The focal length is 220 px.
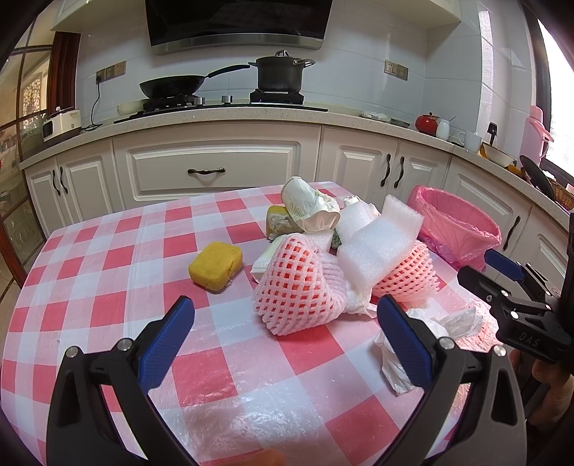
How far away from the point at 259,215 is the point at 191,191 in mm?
415

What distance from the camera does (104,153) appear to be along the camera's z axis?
0.57 m

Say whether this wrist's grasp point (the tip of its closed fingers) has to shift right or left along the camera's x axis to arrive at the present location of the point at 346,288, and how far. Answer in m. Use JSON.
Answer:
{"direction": "right", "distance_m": 0.062}

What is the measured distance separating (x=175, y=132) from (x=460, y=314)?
0.80 meters

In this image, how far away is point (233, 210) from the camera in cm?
44.1

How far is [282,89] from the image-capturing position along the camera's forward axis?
0.74 meters

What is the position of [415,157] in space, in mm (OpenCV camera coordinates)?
(508, -308, 718)

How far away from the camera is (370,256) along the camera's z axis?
20.9 cm

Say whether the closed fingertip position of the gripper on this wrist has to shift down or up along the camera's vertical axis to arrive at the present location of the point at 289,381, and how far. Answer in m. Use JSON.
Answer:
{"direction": "down", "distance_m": 0.102}

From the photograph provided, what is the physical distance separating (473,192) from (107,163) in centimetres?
140.1

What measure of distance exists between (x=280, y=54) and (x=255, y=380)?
1.06 metres

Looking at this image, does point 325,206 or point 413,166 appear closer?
point 325,206

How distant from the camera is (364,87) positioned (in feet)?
3.38

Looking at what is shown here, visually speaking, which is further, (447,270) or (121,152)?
(121,152)

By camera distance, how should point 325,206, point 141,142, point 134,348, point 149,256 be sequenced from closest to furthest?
point 134,348
point 325,206
point 149,256
point 141,142

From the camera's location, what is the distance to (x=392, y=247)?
0.690 ft

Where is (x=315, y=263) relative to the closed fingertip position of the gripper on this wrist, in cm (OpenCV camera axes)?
(2.6, -1.0, 6.4)

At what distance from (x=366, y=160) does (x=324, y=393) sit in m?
0.73

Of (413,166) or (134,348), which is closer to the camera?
(134,348)

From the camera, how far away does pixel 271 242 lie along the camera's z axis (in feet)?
1.18

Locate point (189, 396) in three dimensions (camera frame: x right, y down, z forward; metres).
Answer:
(-0.088, 0.147, 0.148)

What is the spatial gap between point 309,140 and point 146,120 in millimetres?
538

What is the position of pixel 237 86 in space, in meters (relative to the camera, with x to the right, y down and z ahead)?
(-0.262, -0.812, 0.984)

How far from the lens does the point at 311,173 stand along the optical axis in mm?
729

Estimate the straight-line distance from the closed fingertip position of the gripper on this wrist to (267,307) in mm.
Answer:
83

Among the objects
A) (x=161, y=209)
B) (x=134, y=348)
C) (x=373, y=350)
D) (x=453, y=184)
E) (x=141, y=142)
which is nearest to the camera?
(x=134, y=348)

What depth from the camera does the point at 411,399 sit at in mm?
150
